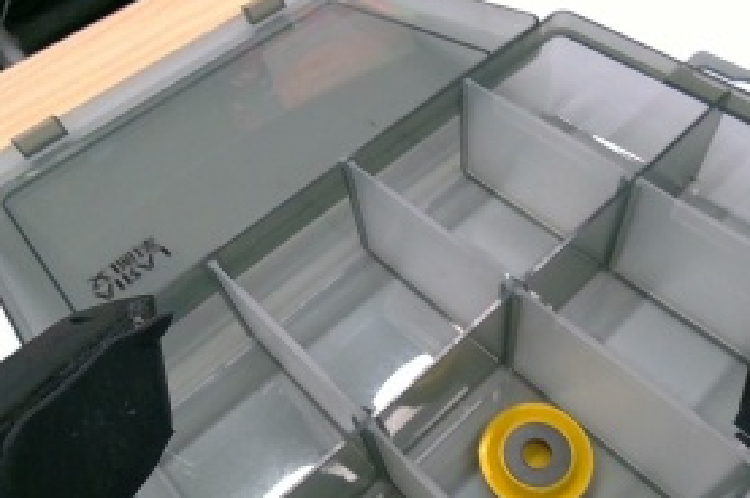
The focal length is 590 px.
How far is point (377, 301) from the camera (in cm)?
19.1
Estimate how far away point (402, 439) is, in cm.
15.2
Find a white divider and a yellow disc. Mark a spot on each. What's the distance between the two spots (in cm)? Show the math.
White divider: pixel (285, 347), depth ≈ 14.7 cm
Yellow disc: pixel (550, 456), depth ≈ 15.6 cm
Gap in the image plane ≈ 7.4 cm
Depth gap = 15.6 - 14.7 = 0.9 cm
Straight-line distance = √(gap in the image plane² + depth gap²) = √(7.4² + 0.9²) = 7.5 cm
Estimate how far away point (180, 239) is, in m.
0.214
